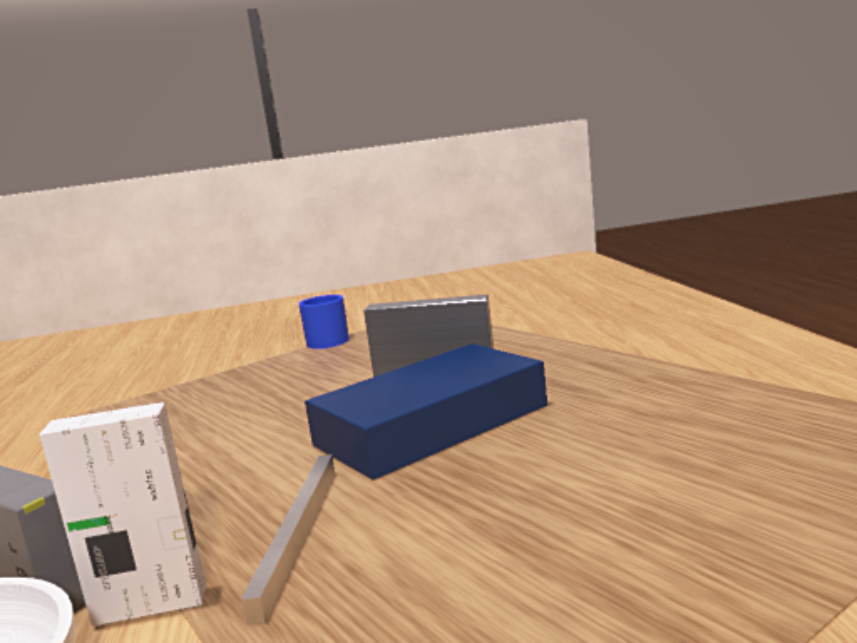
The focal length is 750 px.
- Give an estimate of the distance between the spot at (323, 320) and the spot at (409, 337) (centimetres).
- 16 cm
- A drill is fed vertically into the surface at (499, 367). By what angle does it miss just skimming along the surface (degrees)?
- 89°
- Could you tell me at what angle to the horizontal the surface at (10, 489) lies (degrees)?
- 0°
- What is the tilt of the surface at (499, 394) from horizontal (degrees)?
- 90°
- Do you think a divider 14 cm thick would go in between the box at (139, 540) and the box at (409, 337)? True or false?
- true
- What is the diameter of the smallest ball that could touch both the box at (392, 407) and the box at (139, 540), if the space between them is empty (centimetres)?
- 12 cm
